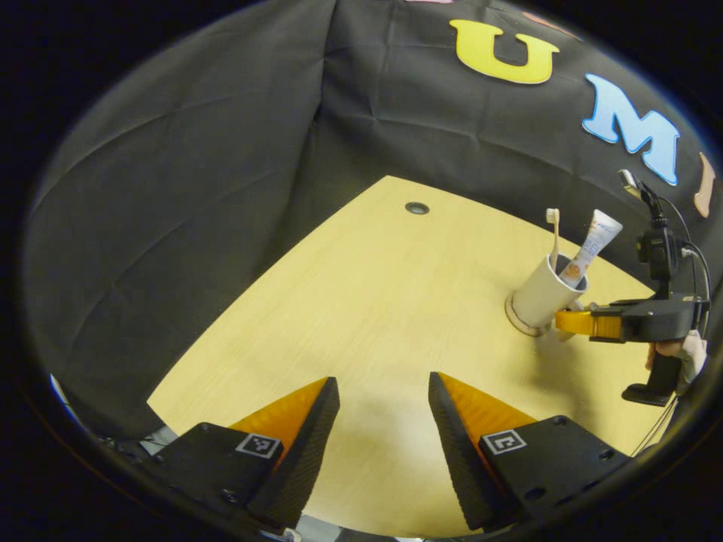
What is the distance between the camera and the coaster at pixel column 516, row 323? 318 millimeters
Let me know the depth of the cup at pixel column 540, row 295. 273 millimeters
Depth estimate for the desktop at pixel column 374, row 316, please. 338 millimeters
How far from the camera would you say the point at column 499, row 337 is? 312 millimeters
